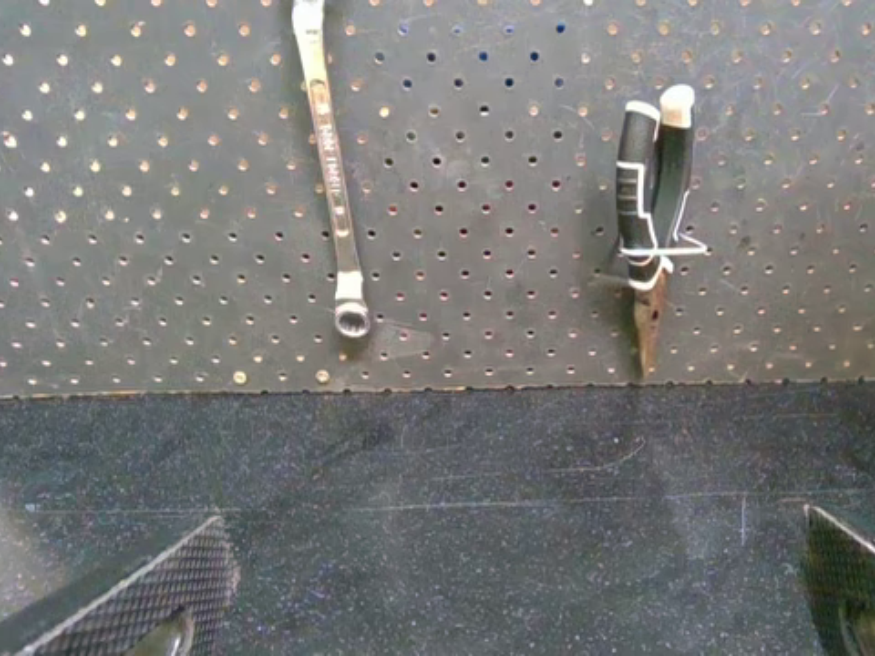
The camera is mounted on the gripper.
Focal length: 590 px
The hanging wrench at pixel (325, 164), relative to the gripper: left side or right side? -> left
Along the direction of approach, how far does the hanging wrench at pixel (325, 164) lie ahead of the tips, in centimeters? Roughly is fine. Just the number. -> 24
